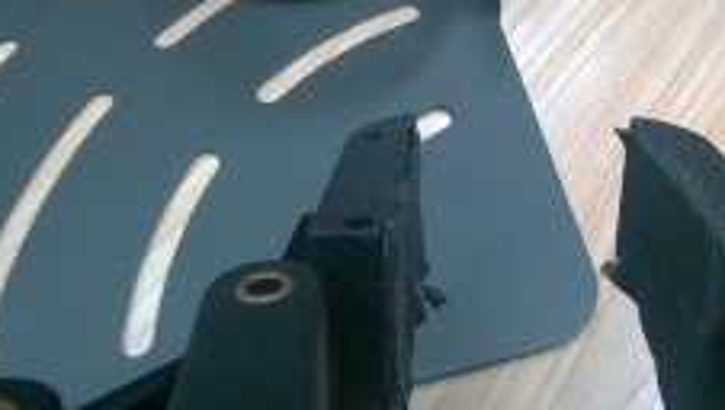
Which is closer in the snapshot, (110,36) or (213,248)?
(213,248)

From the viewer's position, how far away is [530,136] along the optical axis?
19.0 cm

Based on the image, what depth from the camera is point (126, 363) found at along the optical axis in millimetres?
176

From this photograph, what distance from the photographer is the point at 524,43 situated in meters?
0.21

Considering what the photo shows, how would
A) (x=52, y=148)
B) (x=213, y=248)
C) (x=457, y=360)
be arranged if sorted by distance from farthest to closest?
1. (x=52, y=148)
2. (x=213, y=248)
3. (x=457, y=360)

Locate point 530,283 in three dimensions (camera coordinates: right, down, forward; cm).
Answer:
(4.2, 1.9, 17.1)

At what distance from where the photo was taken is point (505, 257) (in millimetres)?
175

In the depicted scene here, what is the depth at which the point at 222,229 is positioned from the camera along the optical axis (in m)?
0.19

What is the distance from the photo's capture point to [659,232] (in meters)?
0.09

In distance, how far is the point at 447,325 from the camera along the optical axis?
169mm

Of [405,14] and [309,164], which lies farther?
[405,14]

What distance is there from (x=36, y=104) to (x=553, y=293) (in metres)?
0.16

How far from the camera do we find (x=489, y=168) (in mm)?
187

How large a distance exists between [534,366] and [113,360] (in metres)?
0.10

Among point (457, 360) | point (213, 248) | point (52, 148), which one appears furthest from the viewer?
point (52, 148)

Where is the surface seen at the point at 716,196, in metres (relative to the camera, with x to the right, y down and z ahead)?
(0.043, -0.001, 0.079)

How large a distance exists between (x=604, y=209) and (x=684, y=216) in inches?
3.98

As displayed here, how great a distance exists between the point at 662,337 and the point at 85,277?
0.482 feet

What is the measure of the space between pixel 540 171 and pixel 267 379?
0.14 meters

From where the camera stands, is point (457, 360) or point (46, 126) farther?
point (46, 126)

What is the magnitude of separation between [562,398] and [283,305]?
0.11 m

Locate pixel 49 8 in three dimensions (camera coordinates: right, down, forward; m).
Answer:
(-0.098, -0.063, 0.231)

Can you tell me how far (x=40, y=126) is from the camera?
211 millimetres
